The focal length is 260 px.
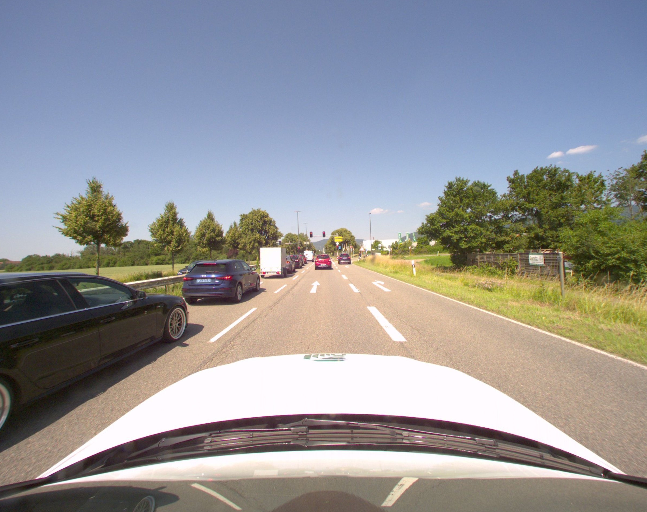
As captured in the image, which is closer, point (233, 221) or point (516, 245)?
point (516, 245)

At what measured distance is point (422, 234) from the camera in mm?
28241

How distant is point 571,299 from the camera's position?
7104 millimetres

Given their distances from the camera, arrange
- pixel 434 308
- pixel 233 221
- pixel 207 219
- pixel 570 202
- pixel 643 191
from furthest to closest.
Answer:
pixel 233 221
pixel 207 219
pixel 643 191
pixel 570 202
pixel 434 308

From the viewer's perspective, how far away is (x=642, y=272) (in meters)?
11.5

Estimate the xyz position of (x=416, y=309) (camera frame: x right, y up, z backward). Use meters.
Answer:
(2.51, -1.43, -7.08)

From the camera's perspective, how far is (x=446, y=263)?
1402 inches

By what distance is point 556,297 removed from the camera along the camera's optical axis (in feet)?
24.7

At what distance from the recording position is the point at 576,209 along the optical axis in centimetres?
2383

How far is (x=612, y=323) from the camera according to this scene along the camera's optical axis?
18.2 ft

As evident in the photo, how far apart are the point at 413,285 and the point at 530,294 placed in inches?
183

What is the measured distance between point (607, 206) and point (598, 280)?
14.1m

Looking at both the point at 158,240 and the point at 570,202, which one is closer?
the point at 570,202

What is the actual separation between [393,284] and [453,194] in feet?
61.6

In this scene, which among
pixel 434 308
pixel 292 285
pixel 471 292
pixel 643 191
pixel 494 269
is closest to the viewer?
pixel 434 308

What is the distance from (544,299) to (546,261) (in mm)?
12446

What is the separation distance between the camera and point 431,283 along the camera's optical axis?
12529mm

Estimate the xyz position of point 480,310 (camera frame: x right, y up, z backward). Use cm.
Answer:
(404, -139, -679)

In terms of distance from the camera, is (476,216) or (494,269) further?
(476,216)

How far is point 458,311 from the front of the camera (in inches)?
267

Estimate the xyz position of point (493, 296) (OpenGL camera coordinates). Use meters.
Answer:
(5.43, -1.29, -8.42)

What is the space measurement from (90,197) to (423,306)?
3016 cm

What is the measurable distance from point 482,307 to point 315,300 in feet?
16.0
